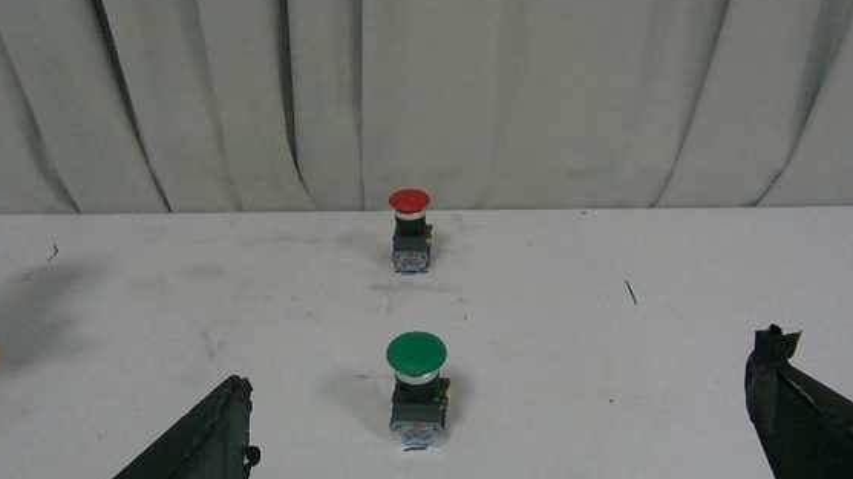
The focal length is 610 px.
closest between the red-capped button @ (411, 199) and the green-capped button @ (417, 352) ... the green-capped button
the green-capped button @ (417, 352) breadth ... 3.7 centimeters
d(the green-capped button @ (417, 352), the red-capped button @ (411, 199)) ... 21.9 centimeters
